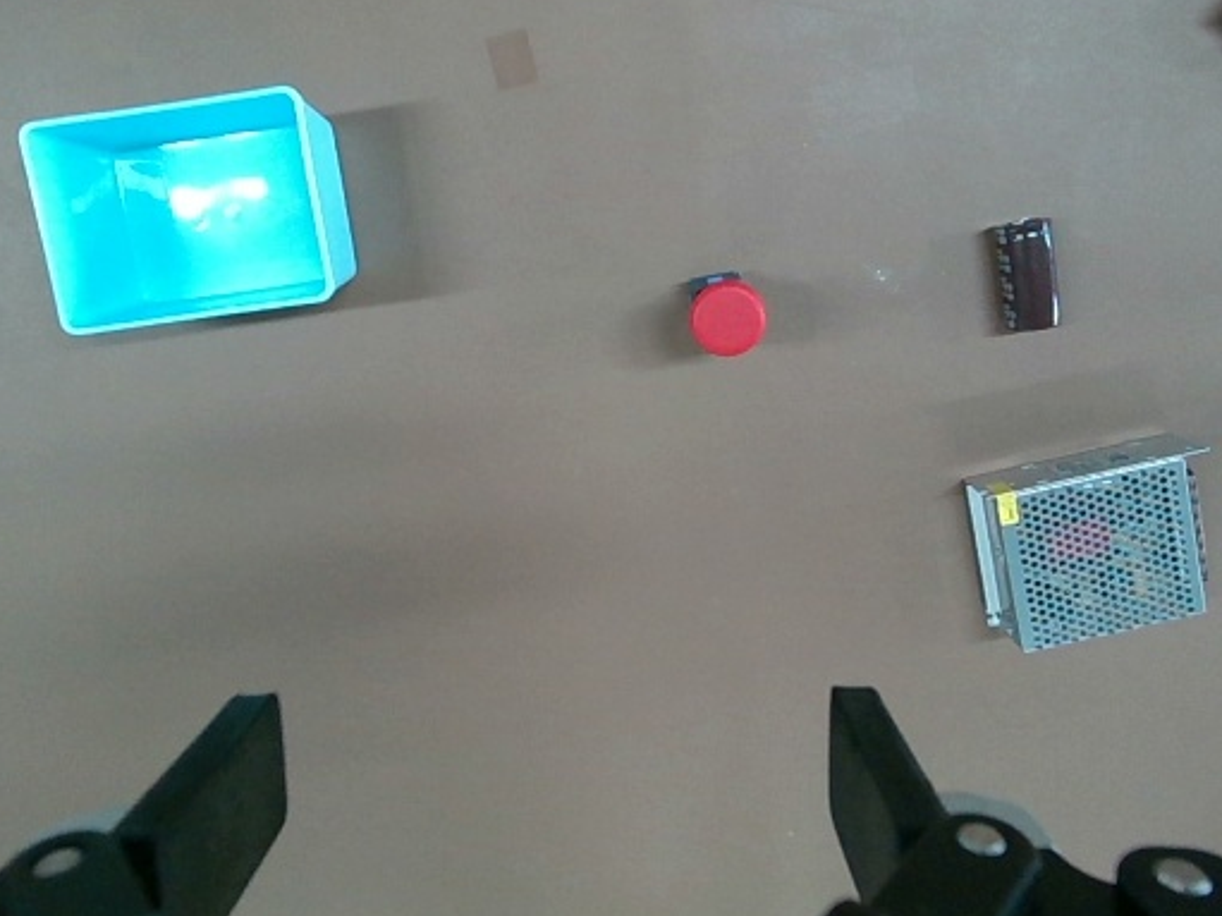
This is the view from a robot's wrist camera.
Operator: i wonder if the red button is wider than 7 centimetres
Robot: No.
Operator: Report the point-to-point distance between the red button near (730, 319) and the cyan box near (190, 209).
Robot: 31.8 centimetres.
